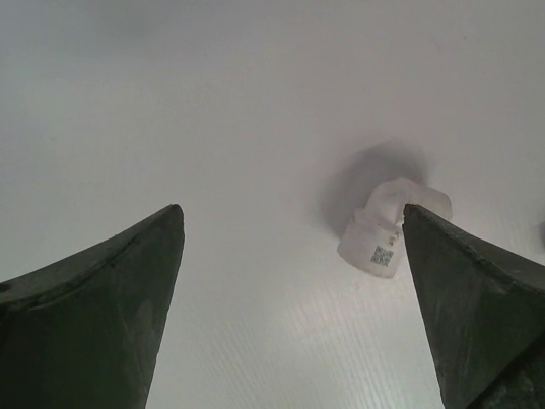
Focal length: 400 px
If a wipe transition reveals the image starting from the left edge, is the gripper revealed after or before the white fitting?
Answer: before
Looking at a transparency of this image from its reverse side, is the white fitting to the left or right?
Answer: left
